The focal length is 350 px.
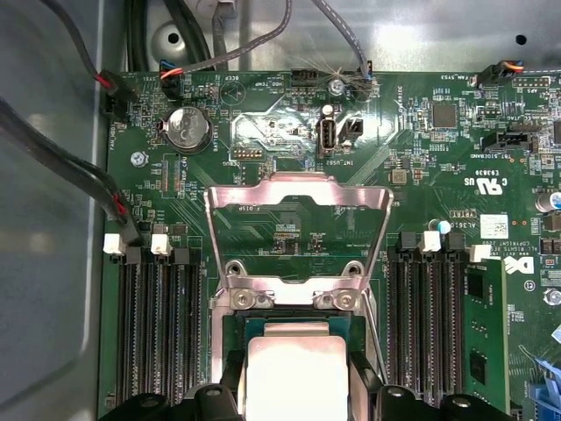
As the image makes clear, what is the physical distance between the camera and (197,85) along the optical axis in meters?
0.168

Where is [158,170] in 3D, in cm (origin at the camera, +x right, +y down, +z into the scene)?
(-5.9, -2.1, 16.6)

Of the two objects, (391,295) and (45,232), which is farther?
(391,295)

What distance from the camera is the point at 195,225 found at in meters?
0.164

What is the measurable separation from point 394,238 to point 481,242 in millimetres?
42

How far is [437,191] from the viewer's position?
16.4 centimetres

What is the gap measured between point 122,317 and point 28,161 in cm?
7.8

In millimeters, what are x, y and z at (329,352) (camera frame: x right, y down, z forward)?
(20, 57, 142)

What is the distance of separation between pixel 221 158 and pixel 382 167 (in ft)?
0.253

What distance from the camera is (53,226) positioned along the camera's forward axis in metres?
0.132

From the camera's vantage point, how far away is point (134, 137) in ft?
0.547

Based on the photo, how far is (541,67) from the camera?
18.1cm

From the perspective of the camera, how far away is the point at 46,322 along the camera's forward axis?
0.129m

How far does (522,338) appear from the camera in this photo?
0.522 feet

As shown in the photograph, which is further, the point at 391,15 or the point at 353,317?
the point at 391,15

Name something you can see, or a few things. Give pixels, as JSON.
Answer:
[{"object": "cpu cover", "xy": [298, 186]}]

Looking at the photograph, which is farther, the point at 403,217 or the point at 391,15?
the point at 391,15

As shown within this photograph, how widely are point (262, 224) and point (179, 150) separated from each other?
0.053 metres
